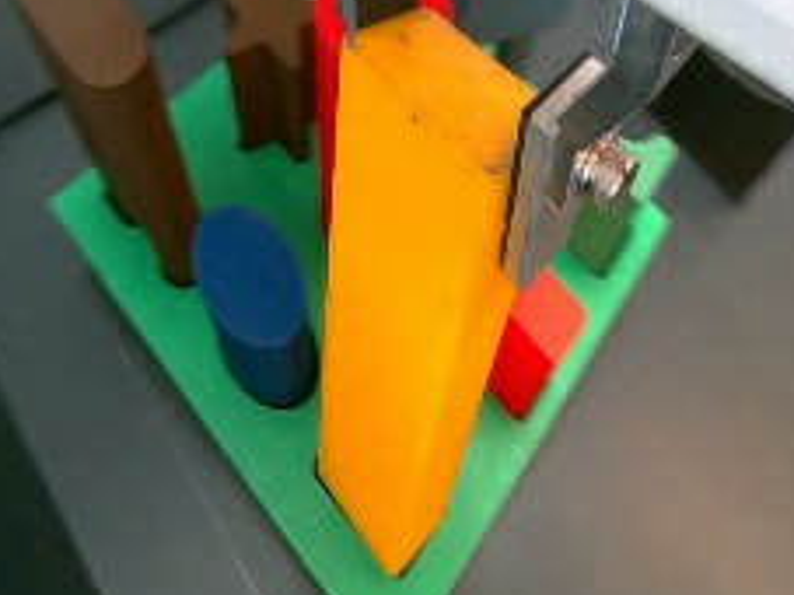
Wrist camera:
Suppose the camera sits at the origin with axes x right, y up, z backward. Where, in cm, is the blue cylinder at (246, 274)?
Answer:
(-6.8, 0.3, -21.9)
